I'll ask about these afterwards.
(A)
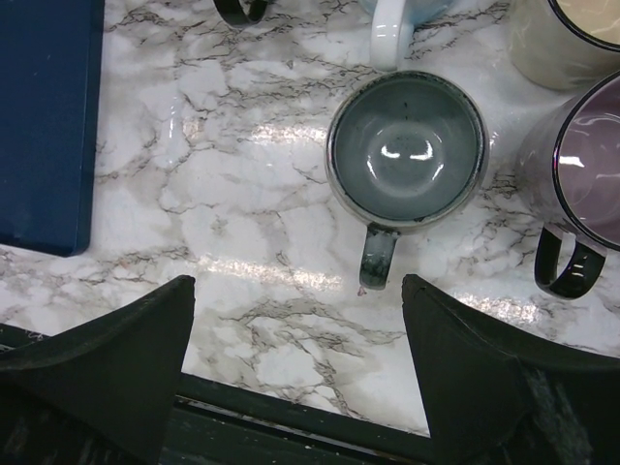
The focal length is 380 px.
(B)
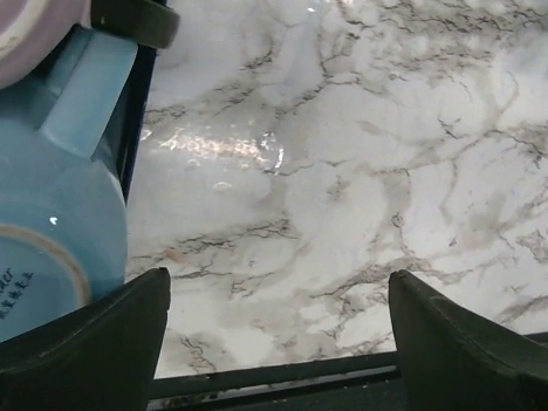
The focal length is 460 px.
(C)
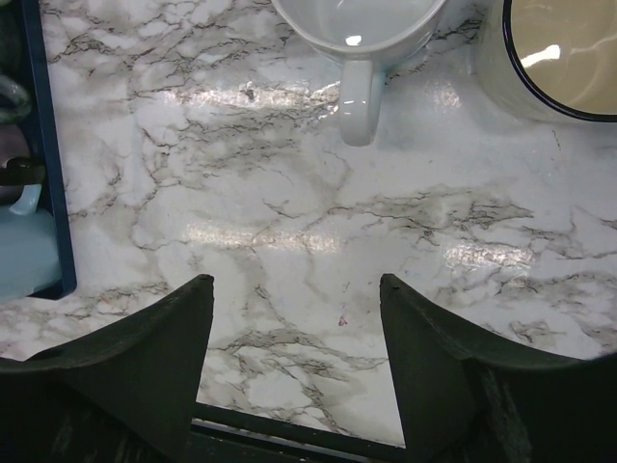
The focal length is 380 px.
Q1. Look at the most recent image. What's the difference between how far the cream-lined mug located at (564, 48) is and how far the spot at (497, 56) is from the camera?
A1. 46 millimeters.

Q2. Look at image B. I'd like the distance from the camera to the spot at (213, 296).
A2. 282 millimeters.

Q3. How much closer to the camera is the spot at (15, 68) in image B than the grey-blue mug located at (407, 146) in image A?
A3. 154 millimeters.

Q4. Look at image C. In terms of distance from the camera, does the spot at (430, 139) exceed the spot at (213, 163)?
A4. No.

